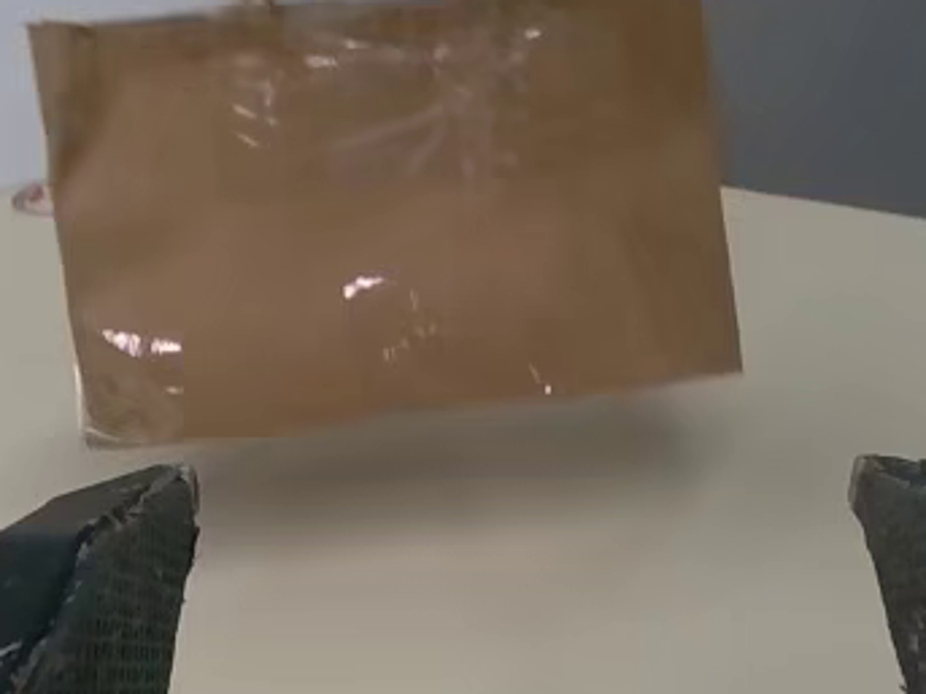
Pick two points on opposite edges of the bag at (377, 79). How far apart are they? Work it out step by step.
Actual size: about 19.5 cm
Edges: (47, 121), (704, 38)
Apparent size = sqrt((704 - 47)^2 + (121 - 38)^2) = 662 px
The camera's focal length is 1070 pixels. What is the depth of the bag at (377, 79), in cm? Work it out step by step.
Distance from the camera = focal length * actual size / apparent size = 1070 * 19.5 / 662 = 31.5 cm
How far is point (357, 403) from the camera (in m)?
0.314
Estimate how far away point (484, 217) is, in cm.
31.6
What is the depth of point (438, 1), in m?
0.313
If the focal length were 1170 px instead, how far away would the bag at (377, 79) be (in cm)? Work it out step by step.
Distance from the camera = focal length * actual size / apparent size = 1170 * 19.5 / 662 = 34.5 cm
